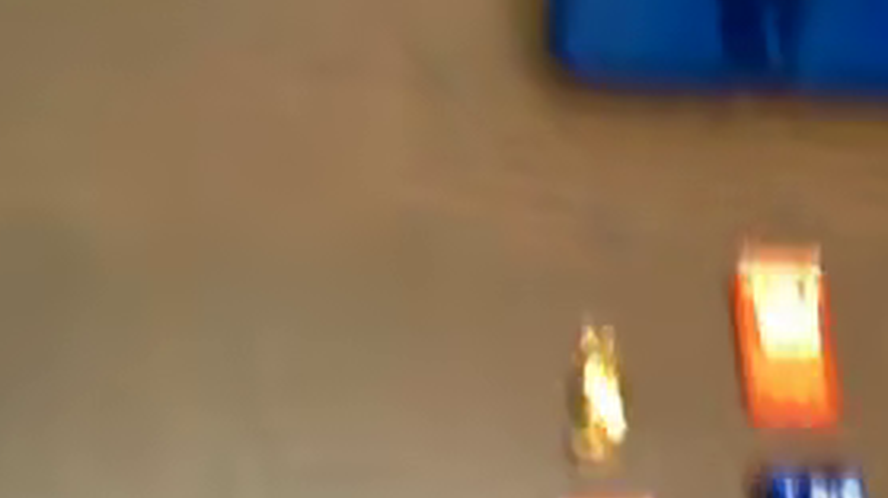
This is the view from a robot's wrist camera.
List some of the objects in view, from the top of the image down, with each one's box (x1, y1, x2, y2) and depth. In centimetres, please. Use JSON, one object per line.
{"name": "orange snack packet", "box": [735, 246, 837, 428], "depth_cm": 44.5}
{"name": "gold wrapped candy", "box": [572, 326, 626, 463], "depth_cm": 41.0}

